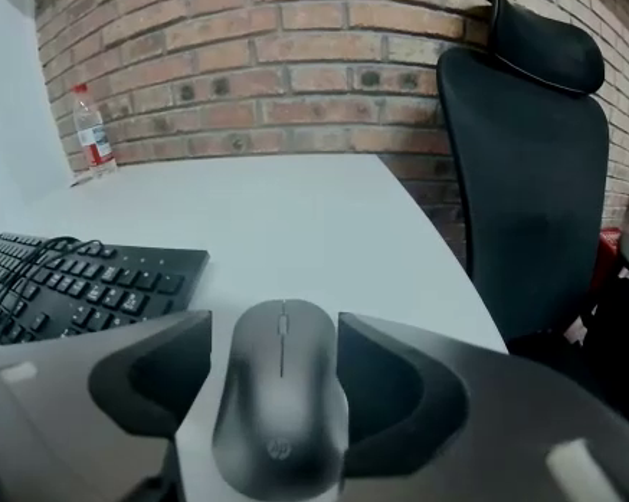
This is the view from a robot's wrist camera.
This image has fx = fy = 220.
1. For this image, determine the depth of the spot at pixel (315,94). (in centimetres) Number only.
35.0
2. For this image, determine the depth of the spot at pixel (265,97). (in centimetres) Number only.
34.8
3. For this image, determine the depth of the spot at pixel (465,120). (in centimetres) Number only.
24.4
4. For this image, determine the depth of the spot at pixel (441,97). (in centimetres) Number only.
23.8
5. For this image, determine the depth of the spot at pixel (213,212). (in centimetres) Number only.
25.6
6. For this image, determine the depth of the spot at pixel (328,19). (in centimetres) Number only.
25.9
